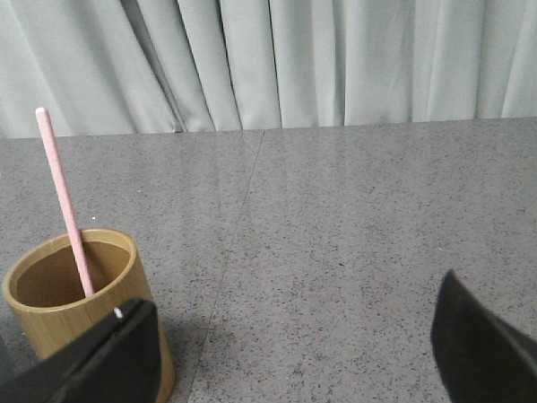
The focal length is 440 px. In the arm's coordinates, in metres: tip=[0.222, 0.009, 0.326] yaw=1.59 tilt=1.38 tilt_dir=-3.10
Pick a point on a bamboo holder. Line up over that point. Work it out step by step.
Bamboo holder: pixel (82, 310)
Going straight down, the gripper lands: below the image
Error right in the image ≈ -0.133 m
Error up in the image ≈ 0.106 m
Image right, in the arm's axes = (cos(yaw), sin(yaw)) = (cos(1.59), sin(1.59)) = (-0.019, 1.000)
Image up, in the arm's axes = (-sin(yaw), cos(yaw)) = (-1.000, -0.019)
Move = error right × image right + error up × image up = -0.133 × (-0.019, 1.000) + 0.106 × (-1.000, -0.019) = (-0.103, -0.135) m
Target = tip + move = (0.222, 0.009) + (-0.103, -0.135) = (0.119, -0.126) m
Distance to move = √((-0.103)² + (-0.135)²) = 0.170 m
Already lined up (within 0.02 m)? 0.170 ≥ 0.02, so no
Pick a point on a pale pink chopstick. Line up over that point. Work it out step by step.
Pale pink chopstick: pixel (63, 202)
Going straight down, the gripper lands: below the image
Error right in the image ≈ -0.164 m
Error up in the image ≈ 0.178 m
Image right, in the arm's axes = (cos(yaw), sin(yaw)) = (cos(1.59), sin(1.59)) = (-0.019, 1.000)
Image up, in the arm's axes = (-sin(yaw), cos(yaw)) = (-1.000, -0.019)
Move = error right × image right + error up × image up = -0.164 × (-0.019, 1.000) + 0.178 × (-1.000, -0.019) = (-0.175, -0.167) m
Target = tip + move = (0.222, 0.009) + (-0.175, -0.167) = (0.047, -0.158) m
Distance to move = √((-0.175)² + (-0.167)²) = 0.242 m
Already lined up (within 0.02 m)? 0.242 ≥ 0.02, so no
